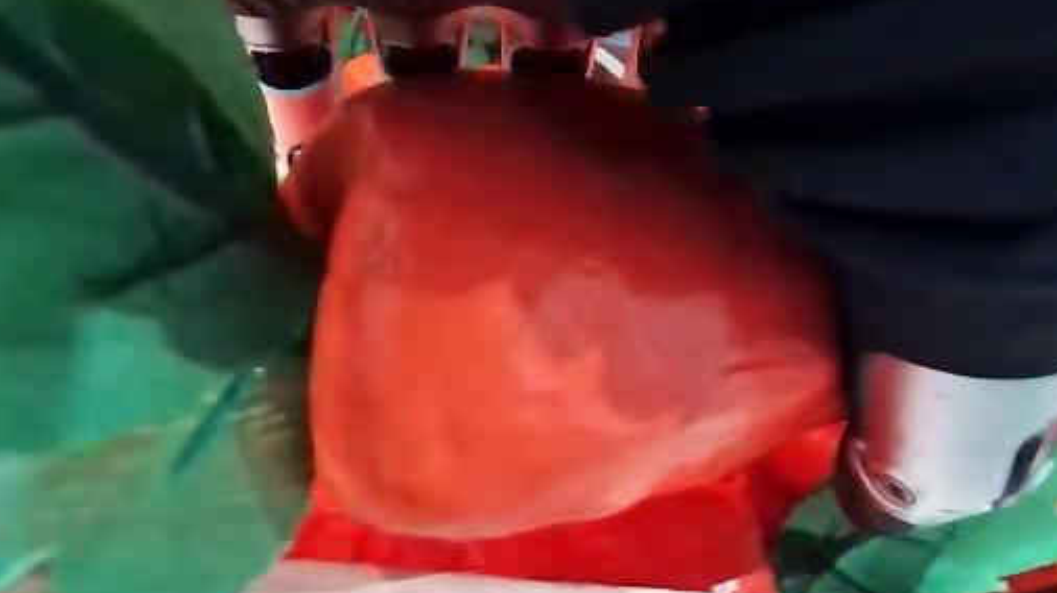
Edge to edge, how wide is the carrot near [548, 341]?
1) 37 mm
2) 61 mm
2
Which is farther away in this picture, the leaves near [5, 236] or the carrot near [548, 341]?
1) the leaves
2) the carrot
2
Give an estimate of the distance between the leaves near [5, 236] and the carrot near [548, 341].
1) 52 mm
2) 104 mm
1
